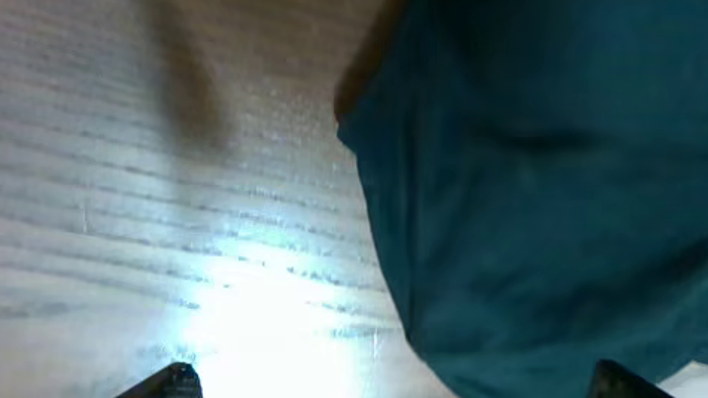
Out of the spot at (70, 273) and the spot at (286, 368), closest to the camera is the spot at (70, 273).
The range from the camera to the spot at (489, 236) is 17 cm.
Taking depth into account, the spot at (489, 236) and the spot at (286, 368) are 9 cm apart.
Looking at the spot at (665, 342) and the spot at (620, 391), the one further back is the spot at (665, 342).
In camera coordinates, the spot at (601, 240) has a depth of 18 cm.
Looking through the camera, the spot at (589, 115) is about 16 cm away.
